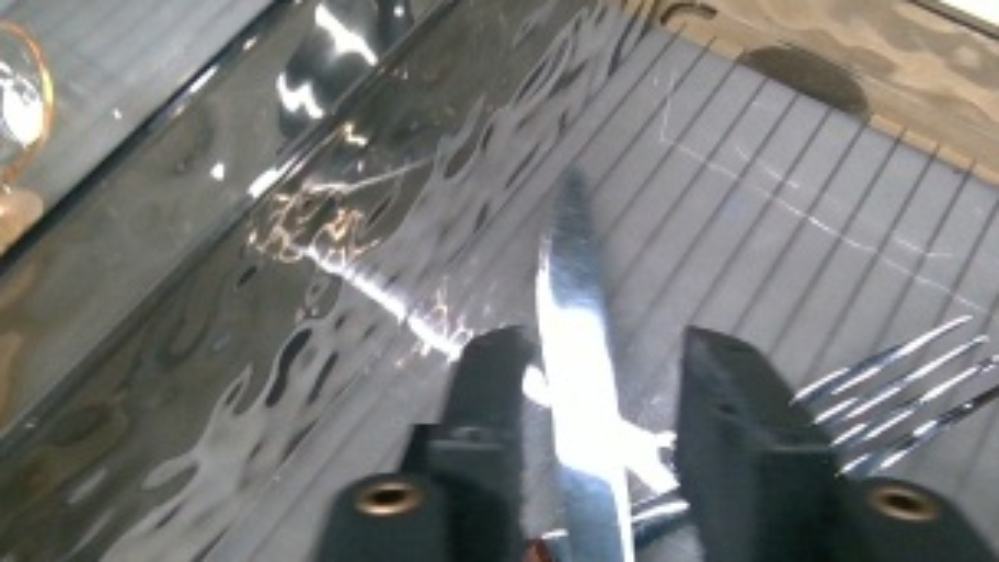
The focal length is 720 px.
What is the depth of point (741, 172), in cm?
19.6
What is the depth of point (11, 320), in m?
0.11
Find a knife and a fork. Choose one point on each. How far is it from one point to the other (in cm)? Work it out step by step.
Knife: pixel (573, 323), depth ≈ 17.6 cm
Fork: pixel (862, 405), depth ≈ 16.8 cm
Difference in the image plane ≈ 7.1 cm
Depth difference = 17.6 − 16.8 = 0.8 cm
Distance = √(difference in the image plane² + depth difference²) = √(7.1² + 0.8²) = 7.1 cm
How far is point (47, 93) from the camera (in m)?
0.21
